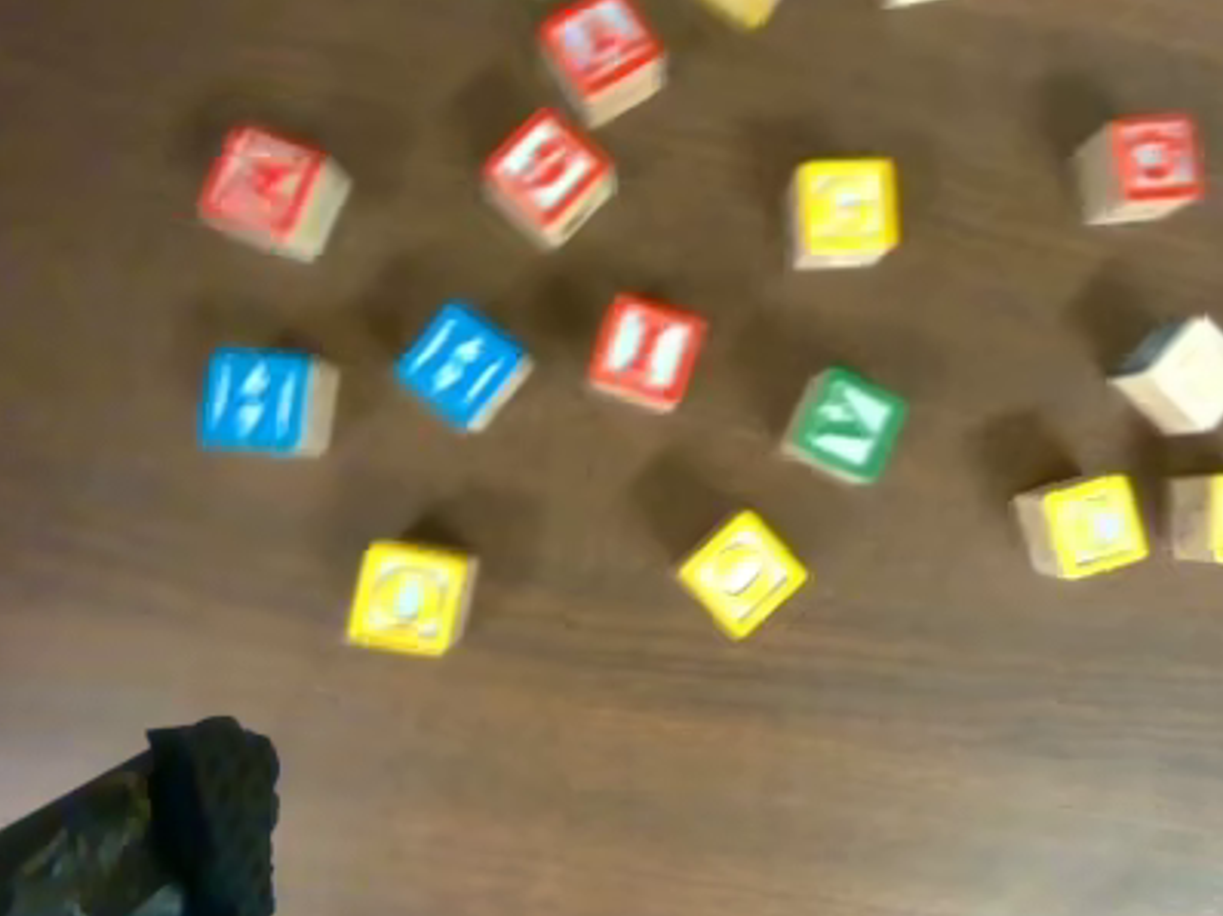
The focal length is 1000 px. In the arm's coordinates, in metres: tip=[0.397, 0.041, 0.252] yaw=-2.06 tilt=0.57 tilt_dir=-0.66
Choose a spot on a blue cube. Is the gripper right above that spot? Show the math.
Blue cube: pixel (465, 367)
Where the gripper would land: (675, 590)
Offset right in the image ≈ -0.069 m
Offset up in the image ≈ 0.073 m
Image right, in the arm's axes = (cos(yaw), sin(yaw)) = (cos(-2.06), sin(-2.06)) = (-0.470, -0.883)
Image up, in the arm's axes = (-sin(yaw), cos(yaw)) = (0.883, -0.470)
Move = offset right * image right + offset up * image up = -0.069 * (-0.470, -0.883) + 0.073 * (0.883, -0.470) = (0.097, 0.027) m
Goal = tip + move = (0.397, 0.041) + (0.097, 0.027) = (0.494, 0.068) m
Distance to move = sqrt(0.097^2 + 0.027^2) = 0.101 m
Lined up (within 0.02 m)? 0.101 >= 0.02, so no
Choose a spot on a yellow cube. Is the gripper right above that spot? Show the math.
Yellow cube: pixel (745, 573)
Where the gripper would land: (675, 590)
Offset right in the image ≈ 0.022 m
Offset up in the image ≈ 0.008 m
Image right, in the arm's axes = (cos(yaw), sin(yaw)) = (cos(-2.06), sin(-2.06)) = (-0.470, -0.883)
Image up, in the arm's axes = (-sin(yaw), cos(yaw)) = (0.883, -0.470)
Move = offset right * image right + offset up * image up = 0.022 * (-0.470, -0.883) + 0.008 * (0.883, -0.470) = (-0.003, -0.023) m
Goal = tip + move = (0.397, 0.041) + (-0.003, -0.023) = (0.394, 0.018) m
Distance to move = sqrt((-0.003)^2 + (-0.023)^2) = 0.023 m
Lined up (within 0.02 m)? 0.023 >= 0.02, so no
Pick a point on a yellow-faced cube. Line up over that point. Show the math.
Yellow-faced cube: pixel (846, 189)
Where the gripper would land: (675, 590)
Offset right in the image ≈ 0.055 m
Offset up in the image ≈ 0.138 m
Image right, in the arm's axes = (cos(yaw), sin(yaw)) = (cos(-2.06), sin(-2.06)) = (-0.470, -0.883)
Image up, in the arm's axes = (-sin(yaw), cos(yaw)) = (0.883, -0.470)
Move = offset right * image right + offset up * image up = 0.055 * (-0.470, -0.883) + 0.138 * (0.883, -0.470) = (0.096, -0.113) m
Goal = tip + move = (0.397, 0.041) + (0.096, -0.113) = (0.493, -0.072) m
Distance to move = sqrt(0.096^2 + (-0.113)^2) = 0.148 m
Already lined up (within 0.02 m)? 0.148 >= 0.02, so no
